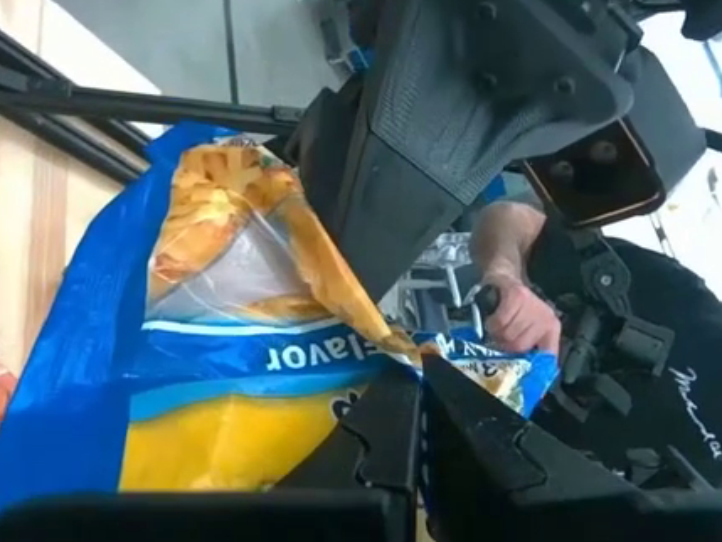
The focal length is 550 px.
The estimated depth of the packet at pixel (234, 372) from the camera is 4.0 in.
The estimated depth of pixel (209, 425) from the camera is 3.9 in.
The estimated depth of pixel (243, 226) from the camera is 4.5 in.
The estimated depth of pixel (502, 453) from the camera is 2.6 in.
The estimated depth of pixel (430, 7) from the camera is 4.7 in.
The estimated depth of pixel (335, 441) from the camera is 2.7 in.
